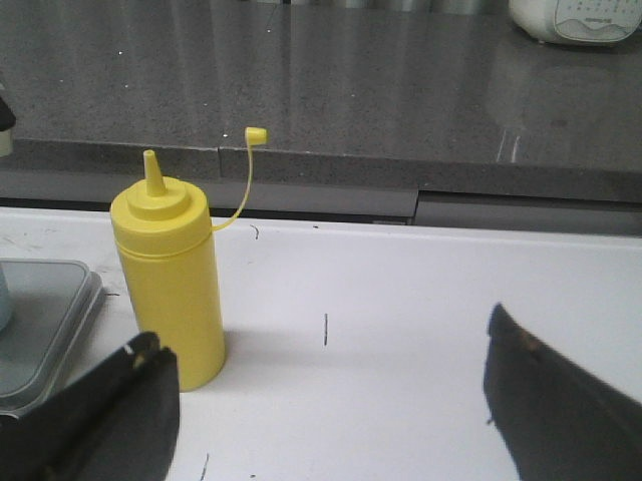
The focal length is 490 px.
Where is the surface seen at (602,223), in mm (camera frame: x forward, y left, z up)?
(588, -336, 6)

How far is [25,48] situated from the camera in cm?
74.2

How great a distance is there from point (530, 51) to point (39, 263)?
0.802 meters

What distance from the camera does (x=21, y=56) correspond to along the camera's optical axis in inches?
28.15

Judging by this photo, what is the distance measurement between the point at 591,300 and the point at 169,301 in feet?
1.362

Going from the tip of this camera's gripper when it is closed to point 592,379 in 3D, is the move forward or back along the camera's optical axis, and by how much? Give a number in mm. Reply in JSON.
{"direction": "back", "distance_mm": 30}

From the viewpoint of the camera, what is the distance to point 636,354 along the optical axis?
0.451 meters

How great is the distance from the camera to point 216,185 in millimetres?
569

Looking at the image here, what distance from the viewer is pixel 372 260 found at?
0.538 metres

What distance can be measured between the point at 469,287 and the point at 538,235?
0.135 meters

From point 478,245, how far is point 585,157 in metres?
0.148

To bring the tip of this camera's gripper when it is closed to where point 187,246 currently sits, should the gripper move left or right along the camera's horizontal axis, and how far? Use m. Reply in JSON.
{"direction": "left", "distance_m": 0.085}

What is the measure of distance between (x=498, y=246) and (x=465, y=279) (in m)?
0.077

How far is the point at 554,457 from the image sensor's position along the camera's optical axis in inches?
3.34

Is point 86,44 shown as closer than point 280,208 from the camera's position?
No

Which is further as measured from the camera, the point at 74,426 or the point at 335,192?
the point at 335,192

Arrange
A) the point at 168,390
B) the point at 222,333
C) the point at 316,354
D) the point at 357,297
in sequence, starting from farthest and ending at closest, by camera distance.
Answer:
the point at 357,297, the point at 316,354, the point at 222,333, the point at 168,390

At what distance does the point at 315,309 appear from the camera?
1.562ft

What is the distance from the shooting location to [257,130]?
28.8cm

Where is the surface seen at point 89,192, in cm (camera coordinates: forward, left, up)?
(57.8, 26.5, 4.2)

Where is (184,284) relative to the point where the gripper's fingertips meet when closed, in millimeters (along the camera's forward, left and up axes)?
(210, 91, -4)

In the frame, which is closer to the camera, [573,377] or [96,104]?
[573,377]

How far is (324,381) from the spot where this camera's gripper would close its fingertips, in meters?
0.311

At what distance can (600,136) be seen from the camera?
59.3 centimetres

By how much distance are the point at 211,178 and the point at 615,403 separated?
1.671 feet

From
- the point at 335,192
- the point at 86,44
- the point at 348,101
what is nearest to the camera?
the point at 335,192

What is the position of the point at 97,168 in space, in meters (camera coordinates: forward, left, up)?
(0.545, 0.241, 0.066)
